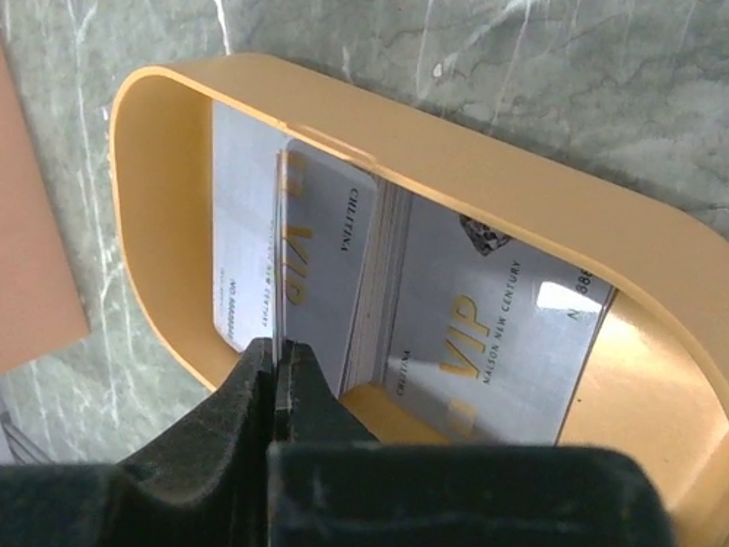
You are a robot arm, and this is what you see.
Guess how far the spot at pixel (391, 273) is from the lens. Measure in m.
0.176

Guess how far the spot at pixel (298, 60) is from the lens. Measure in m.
0.190

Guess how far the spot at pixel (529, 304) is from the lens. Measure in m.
0.157

